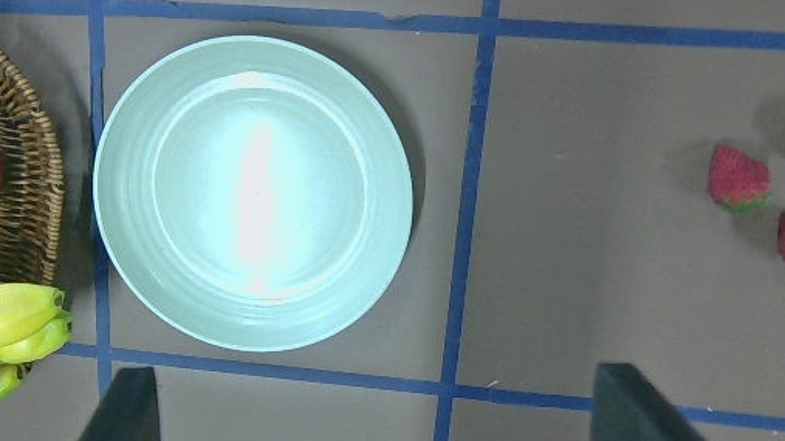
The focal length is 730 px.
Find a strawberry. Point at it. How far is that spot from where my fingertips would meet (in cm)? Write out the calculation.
Where the fingertips would meet: pixel (373, 380), depth ≈ 15.9 cm
Strawberry: pixel (737, 177), depth ≈ 40.2 cm
Forward = object depth - fingertip depth = 40.2 - 15.9 = 24.3 cm
Right of the fingertips ≈ 22.0 cm
Down from the fingertips ≈ -5.4 cm
Distance = sqrt(forward^2 + right^2 + down^2) = sqrt(24.3^2 + 22.0^2 + (-5.4)^2) = 33.2 cm
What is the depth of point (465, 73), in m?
0.428
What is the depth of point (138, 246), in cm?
46.5
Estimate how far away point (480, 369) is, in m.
0.476
